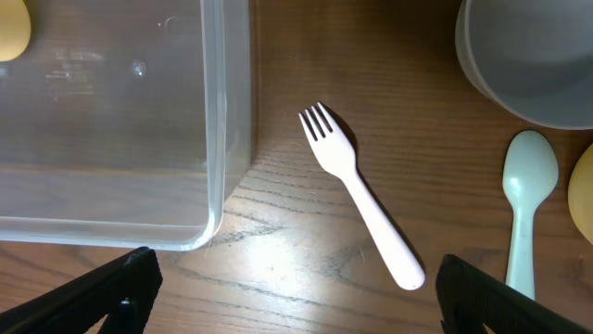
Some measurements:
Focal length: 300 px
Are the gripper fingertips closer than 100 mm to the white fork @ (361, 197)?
no
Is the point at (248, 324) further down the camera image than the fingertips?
yes
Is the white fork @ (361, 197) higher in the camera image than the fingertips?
yes
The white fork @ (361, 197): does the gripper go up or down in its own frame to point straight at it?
down
